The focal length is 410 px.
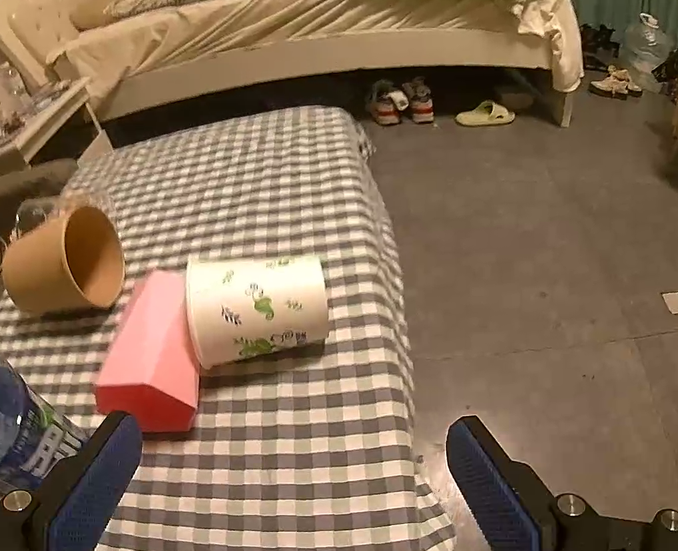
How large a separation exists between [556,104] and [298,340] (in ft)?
5.35

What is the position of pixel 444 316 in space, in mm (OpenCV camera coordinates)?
(235, 87, 890)

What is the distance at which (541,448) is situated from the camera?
0.66 meters

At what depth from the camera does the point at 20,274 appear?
10.28 inches

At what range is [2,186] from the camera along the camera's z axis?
2.305ft

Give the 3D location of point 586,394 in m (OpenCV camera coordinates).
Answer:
(0.524, 0.235, 0.720)

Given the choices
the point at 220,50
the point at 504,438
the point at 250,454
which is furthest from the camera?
the point at 220,50

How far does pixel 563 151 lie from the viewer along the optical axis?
4.248ft

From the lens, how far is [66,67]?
1167mm

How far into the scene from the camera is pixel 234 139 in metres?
0.47

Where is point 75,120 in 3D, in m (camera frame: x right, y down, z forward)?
(-0.911, -0.571, 1.163)

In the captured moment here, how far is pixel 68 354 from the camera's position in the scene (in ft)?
0.92

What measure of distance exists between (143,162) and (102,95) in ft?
3.61

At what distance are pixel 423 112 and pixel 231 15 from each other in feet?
2.50

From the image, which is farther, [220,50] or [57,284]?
[220,50]

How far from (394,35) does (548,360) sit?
1.08 m

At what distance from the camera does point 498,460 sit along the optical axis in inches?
3.39

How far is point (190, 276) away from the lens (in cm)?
22.8

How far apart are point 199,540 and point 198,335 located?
0.12 meters

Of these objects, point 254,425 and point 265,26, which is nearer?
point 254,425

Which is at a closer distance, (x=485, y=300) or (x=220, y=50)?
(x=485, y=300)

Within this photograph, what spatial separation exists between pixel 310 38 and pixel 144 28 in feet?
1.90

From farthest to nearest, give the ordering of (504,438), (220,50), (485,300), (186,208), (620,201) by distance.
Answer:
(220,50)
(620,201)
(485,300)
(504,438)
(186,208)
